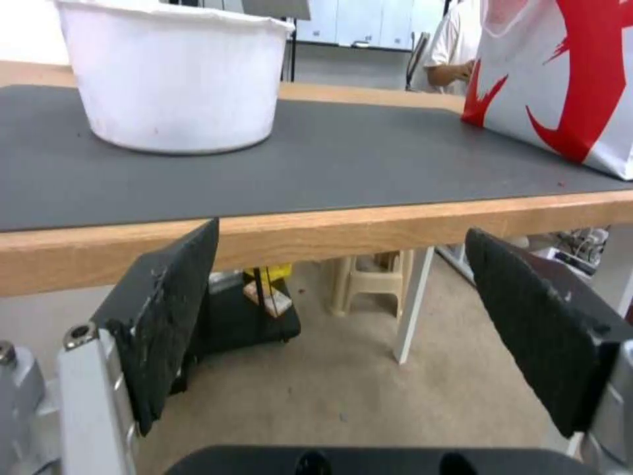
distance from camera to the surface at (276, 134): 40.6 centimeters
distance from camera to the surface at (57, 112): 37.3 centimeters
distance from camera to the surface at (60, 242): 19.2 centimeters
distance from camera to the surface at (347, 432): 103.6 centimeters
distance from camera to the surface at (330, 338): 134.2 centimeters
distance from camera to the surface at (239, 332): 121.7 centimeters
